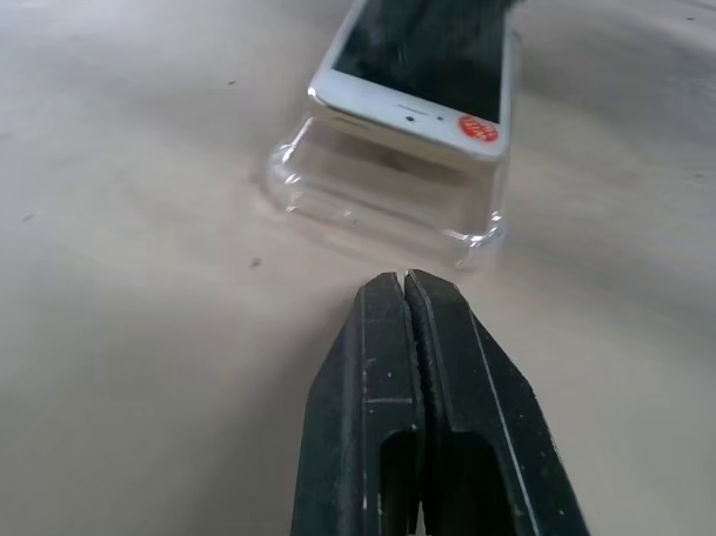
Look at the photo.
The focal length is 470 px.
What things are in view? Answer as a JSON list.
["white smartphone", "clear plastic case", "red sticker", "black gripper jaws"]
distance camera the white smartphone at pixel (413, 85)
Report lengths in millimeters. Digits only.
120
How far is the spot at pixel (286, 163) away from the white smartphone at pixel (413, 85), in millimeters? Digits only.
39
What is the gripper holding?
The gripper isn't holding anything; its jaws are closed and empty.
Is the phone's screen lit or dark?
The phone's screen is dark.
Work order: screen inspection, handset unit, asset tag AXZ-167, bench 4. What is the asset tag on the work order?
AXZ-167
